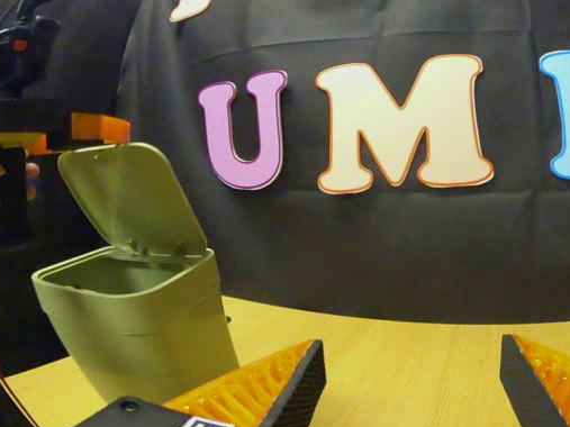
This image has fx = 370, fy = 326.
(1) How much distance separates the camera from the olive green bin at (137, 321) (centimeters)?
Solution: 32.6 cm, roughly.
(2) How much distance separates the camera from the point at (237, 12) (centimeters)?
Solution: 85.8 cm, roughly.
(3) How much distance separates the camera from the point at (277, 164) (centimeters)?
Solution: 82.8 cm, roughly.
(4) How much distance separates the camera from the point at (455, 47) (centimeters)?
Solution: 60.4 cm, roughly.
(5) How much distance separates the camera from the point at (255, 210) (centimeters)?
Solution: 88.1 cm, roughly.
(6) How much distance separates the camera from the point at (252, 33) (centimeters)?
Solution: 83.6 cm, roughly.
